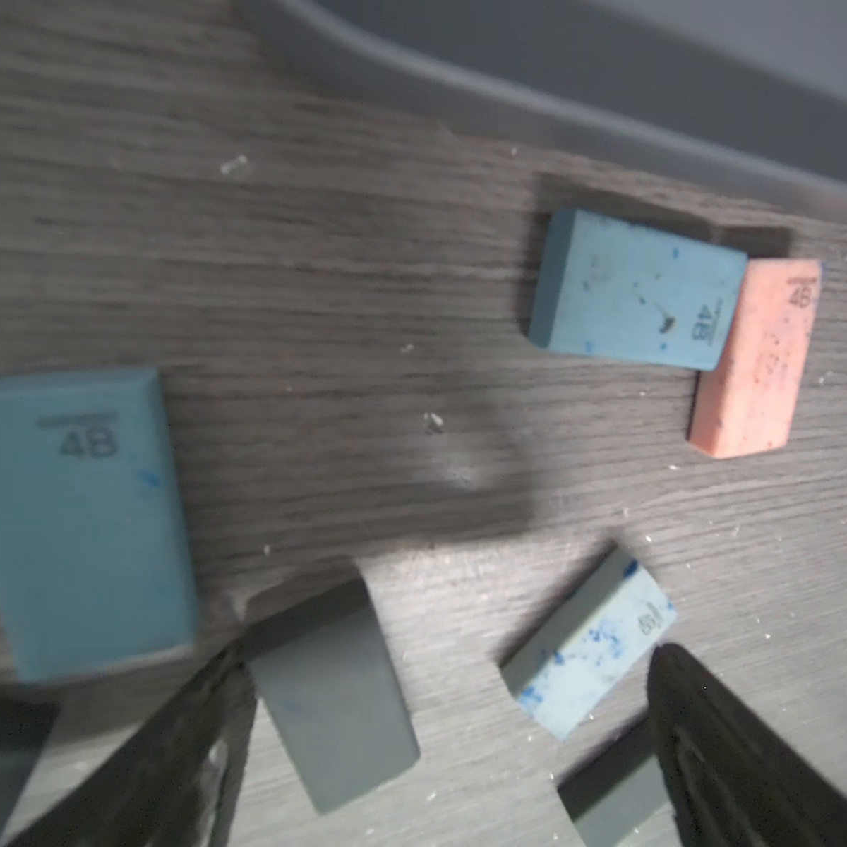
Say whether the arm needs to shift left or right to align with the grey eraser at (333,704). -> That's left.
